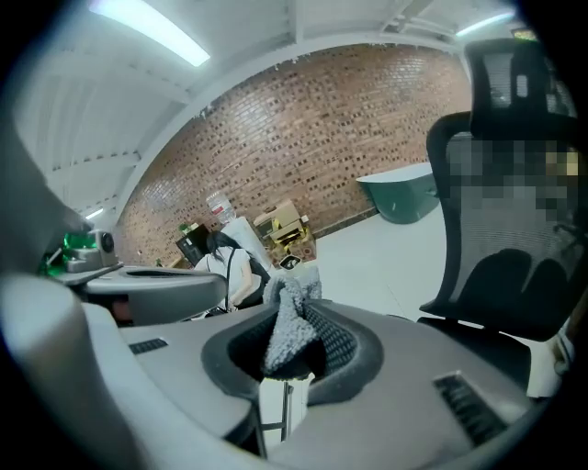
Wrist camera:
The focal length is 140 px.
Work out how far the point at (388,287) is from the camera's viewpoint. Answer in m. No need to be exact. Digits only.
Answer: 0.99
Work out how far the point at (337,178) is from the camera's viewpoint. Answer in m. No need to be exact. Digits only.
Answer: 1.69
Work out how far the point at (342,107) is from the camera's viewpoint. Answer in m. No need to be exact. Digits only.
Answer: 1.31
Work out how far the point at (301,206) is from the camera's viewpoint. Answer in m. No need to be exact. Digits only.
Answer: 1.87
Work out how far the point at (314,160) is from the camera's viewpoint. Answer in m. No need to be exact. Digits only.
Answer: 1.61
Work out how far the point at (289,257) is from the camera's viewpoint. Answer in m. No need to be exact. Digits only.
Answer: 1.66
